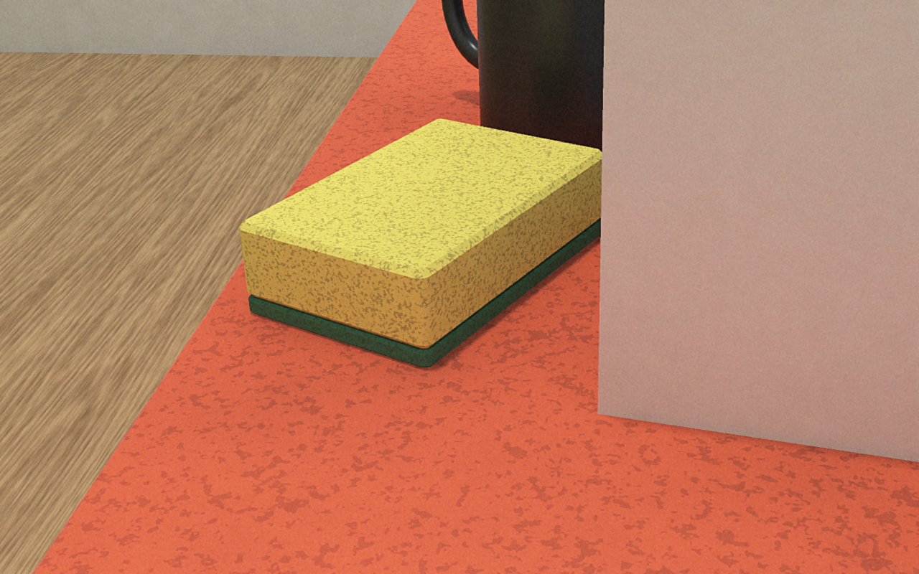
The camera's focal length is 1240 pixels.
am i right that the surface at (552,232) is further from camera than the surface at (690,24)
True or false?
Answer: True.
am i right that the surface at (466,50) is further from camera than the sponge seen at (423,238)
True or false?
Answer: True.
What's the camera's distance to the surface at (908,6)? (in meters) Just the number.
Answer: 0.267
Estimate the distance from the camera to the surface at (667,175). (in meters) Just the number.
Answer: 0.303
